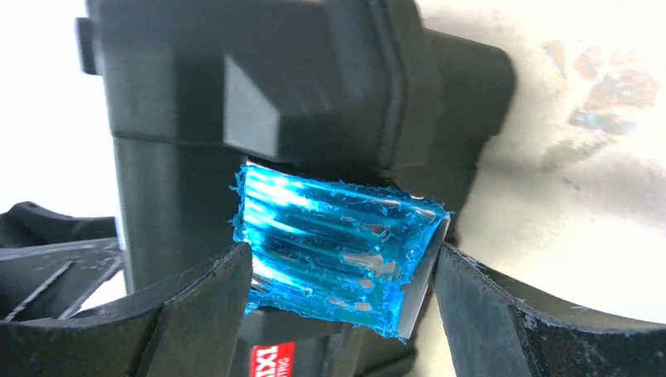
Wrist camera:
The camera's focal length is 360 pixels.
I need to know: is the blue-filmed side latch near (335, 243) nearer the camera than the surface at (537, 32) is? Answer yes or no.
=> Yes.
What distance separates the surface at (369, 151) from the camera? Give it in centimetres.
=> 14.5 centimetres.
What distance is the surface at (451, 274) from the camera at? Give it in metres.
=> 0.119 metres.
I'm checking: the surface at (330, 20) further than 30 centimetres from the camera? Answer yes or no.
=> No.
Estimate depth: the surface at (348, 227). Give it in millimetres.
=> 131 millimetres.
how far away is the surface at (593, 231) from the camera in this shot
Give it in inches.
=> 6.9 inches.
